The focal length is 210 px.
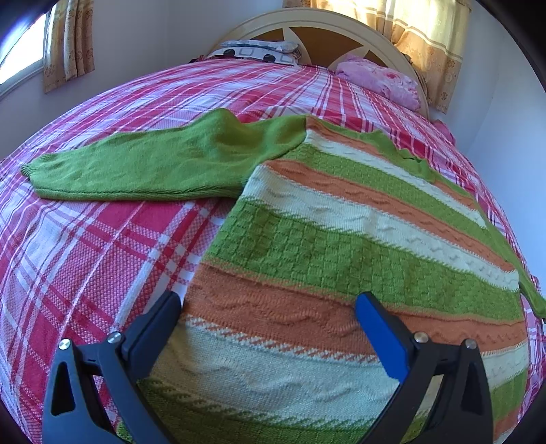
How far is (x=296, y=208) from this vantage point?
0.479 feet

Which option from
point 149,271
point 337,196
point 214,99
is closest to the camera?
point 149,271

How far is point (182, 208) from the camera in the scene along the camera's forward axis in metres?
0.149

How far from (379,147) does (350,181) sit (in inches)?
5.64

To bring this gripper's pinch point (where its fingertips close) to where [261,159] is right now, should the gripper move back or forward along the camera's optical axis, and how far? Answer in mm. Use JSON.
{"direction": "forward", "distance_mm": 55}

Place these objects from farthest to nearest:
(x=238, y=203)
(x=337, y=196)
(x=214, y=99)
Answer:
(x=214, y=99), (x=337, y=196), (x=238, y=203)

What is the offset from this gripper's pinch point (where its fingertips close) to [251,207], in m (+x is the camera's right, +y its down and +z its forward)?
(-0.010, -0.051, 0.005)

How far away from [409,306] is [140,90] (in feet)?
2.206

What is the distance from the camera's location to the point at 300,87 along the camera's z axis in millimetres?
482

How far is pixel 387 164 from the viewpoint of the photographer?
0.775 ft

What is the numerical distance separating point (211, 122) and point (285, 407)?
25.6cm

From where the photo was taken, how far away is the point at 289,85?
0.487 meters

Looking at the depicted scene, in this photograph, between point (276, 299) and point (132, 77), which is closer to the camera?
point (276, 299)

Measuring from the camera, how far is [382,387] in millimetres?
72

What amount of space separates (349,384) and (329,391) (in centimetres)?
1.1

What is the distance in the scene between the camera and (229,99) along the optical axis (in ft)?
1.032

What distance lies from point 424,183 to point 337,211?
0.195 metres

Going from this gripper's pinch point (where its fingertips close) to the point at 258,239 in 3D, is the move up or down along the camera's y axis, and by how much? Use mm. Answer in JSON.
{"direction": "up", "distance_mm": 31}

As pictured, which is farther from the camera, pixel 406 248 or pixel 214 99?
pixel 214 99

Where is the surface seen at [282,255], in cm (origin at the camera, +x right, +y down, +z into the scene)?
(0.9, 1.3, 11.9)

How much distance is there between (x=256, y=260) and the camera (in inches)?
4.49

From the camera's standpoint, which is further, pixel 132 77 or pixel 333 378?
pixel 132 77

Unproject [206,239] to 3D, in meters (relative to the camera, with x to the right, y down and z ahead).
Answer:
(-0.042, 0.005, 0.141)

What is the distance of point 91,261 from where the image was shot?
105 mm

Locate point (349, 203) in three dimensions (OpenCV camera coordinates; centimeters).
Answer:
(6.9, -2.4, 16.2)

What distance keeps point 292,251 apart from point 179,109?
30.4 centimetres

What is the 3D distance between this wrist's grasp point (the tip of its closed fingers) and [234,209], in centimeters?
5.4
